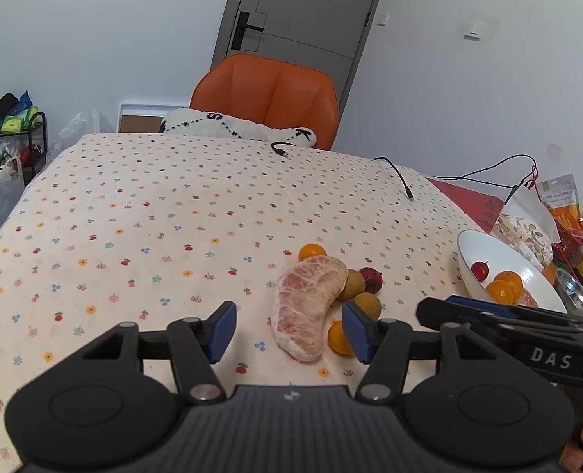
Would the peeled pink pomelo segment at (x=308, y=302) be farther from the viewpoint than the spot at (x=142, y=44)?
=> No.
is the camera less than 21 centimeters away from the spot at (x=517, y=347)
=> Yes.
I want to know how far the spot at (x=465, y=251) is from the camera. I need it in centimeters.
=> About 32.1 centimeters.
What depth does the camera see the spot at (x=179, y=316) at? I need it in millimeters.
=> About 179 millimeters.
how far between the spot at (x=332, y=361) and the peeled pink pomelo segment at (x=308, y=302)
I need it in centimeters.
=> About 4.5 centimeters.
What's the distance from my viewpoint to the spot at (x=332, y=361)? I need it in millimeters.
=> About 182 millimeters.
